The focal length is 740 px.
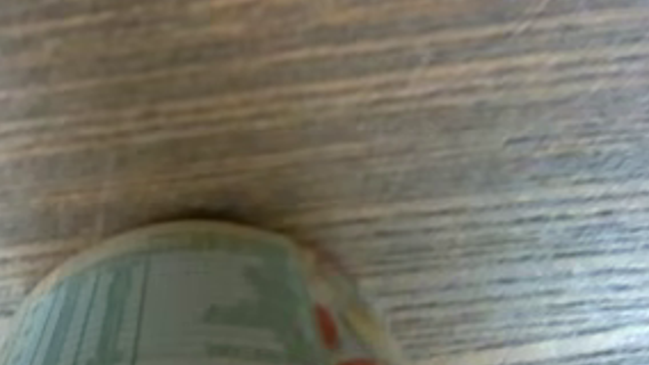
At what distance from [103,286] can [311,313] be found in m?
0.03

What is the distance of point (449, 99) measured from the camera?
113 mm

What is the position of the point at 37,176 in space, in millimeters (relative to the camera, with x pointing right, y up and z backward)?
(-43, 1, -107)

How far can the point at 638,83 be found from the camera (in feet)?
0.39

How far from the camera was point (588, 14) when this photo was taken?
11.3cm

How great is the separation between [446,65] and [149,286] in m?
0.05

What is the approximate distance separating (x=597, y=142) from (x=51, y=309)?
0.08 metres

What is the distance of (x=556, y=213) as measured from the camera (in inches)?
4.84

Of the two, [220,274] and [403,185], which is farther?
[403,185]

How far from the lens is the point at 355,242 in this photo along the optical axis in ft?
0.39

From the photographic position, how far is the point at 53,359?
3.14 inches

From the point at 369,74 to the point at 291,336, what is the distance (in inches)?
1.70

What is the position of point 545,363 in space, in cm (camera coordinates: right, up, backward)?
(3.7, -3.2, -13.3)

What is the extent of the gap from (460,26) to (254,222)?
4.1cm

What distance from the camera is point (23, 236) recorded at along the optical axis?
0.11 meters

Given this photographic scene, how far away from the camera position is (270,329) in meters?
0.08

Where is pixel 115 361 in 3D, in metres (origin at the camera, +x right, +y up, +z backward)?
(-0.022, -0.019, -0.076)

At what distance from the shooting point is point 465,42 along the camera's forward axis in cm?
11.1
